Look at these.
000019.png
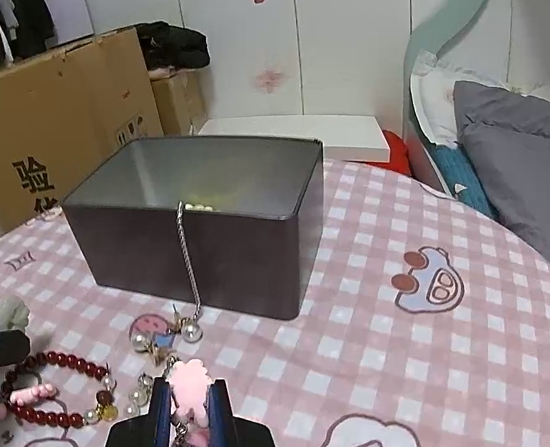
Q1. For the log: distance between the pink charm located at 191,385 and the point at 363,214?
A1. The pink charm located at 191,385 and the point at 363,214 are 203 mm apart.

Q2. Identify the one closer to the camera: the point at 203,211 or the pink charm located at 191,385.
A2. In this photo, of the point at 203,211 and the pink charm located at 191,385, the one closer to the camera is the pink charm located at 191,385.

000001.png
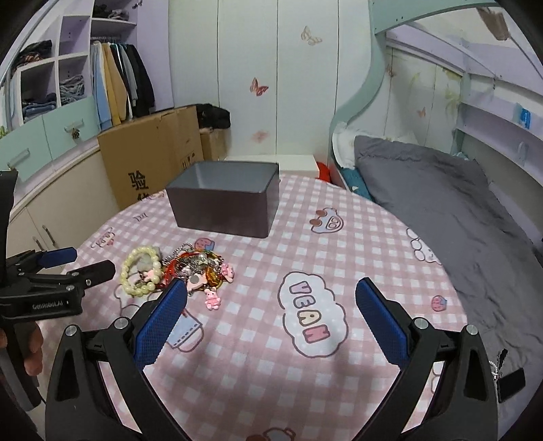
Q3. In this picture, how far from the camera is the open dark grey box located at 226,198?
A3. From the viewpoint of this photo, the open dark grey box located at 226,198 is 242 mm away.

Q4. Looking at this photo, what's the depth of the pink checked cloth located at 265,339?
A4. The distance between the camera and the pink checked cloth located at 265,339 comes out to 162 mm.

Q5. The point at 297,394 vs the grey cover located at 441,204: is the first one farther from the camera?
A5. No

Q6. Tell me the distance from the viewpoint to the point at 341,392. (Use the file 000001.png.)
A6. Seen from the camera, the point at 341,392 lies at a depth of 116 mm.

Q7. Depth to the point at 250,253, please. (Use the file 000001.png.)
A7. The point at 250,253 sits 249 mm from the camera.

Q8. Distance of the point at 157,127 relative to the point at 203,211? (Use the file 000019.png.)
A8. The direct distance between the point at 203,211 and the point at 157,127 works out to 932 mm.

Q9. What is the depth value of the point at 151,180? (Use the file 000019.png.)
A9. The picture puts the point at 151,180 at a depth of 223 mm.

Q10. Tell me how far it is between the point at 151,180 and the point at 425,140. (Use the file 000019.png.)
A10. In the real scene, the point at 151,180 and the point at 425,140 are separated by 1072 mm, point to point.

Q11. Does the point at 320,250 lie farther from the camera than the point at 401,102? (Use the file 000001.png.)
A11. No

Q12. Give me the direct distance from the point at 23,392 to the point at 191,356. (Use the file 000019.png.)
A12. The Euclidean distance from the point at 23,392 to the point at 191,356 measures 96 mm.

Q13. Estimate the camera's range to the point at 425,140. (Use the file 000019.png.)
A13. Measured from the camera, the point at 425,140 is 1117 mm away.

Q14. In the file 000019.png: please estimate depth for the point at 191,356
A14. The point at 191,356 sits 191 mm from the camera.

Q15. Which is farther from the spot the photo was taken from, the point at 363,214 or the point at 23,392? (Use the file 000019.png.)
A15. Between the point at 363,214 and the point at 23,392, the one lying at greater depth is the point at 363,214.

